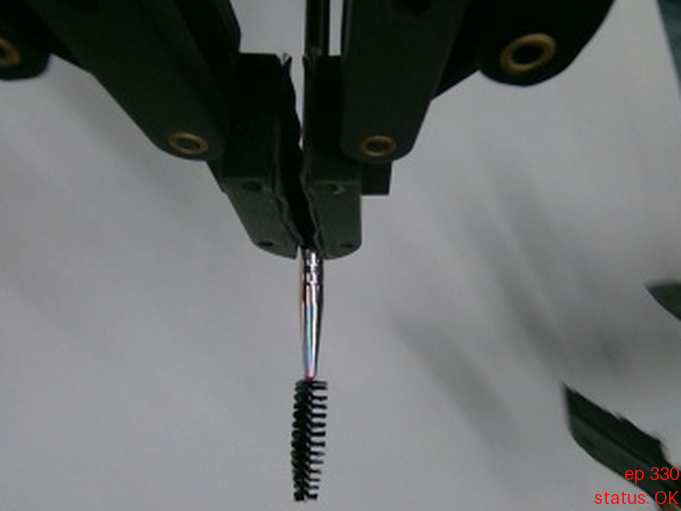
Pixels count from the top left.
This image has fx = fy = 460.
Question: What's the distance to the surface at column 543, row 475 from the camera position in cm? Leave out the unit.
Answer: 31.0

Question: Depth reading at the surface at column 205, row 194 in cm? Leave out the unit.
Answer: 19.0

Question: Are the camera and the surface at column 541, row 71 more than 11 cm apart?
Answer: no

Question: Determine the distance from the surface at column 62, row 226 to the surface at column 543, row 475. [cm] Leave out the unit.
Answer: 32.2

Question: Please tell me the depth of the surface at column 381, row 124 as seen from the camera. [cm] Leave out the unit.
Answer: 6.5

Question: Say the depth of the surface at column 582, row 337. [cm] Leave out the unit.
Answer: 26.6

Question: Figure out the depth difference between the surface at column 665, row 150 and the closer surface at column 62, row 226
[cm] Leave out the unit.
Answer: 4.2

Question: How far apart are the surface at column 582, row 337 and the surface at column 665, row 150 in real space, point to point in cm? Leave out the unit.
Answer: 11.1

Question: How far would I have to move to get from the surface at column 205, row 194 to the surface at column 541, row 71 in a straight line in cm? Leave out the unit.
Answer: 15.5

